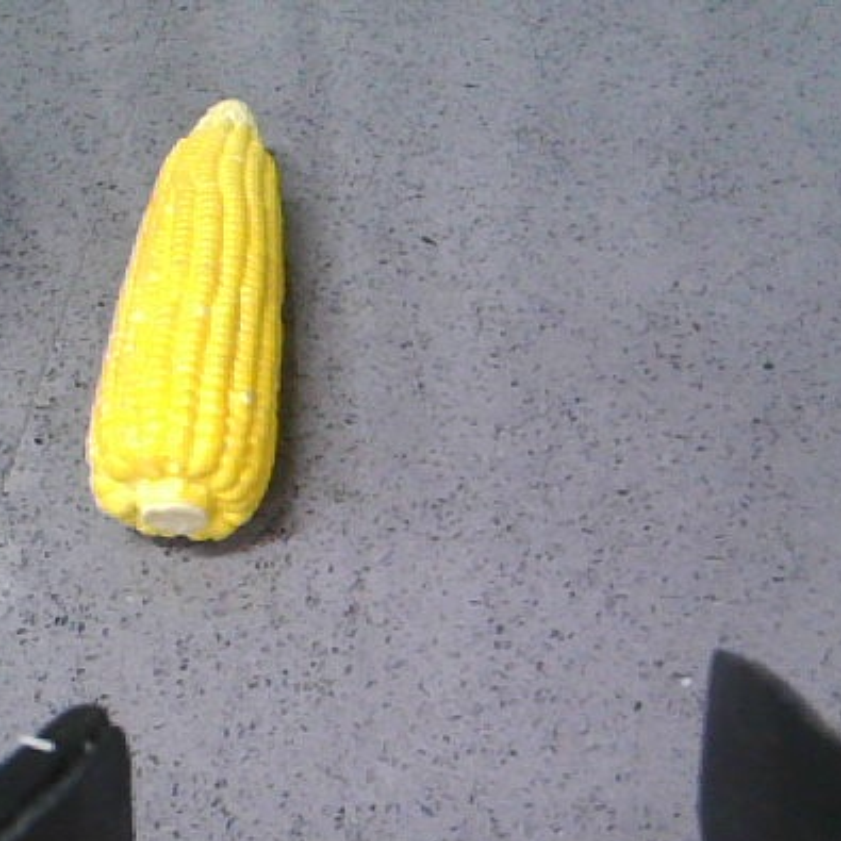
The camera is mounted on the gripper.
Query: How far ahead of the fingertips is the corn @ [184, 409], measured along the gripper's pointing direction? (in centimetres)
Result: 17.2
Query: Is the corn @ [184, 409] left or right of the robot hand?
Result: left
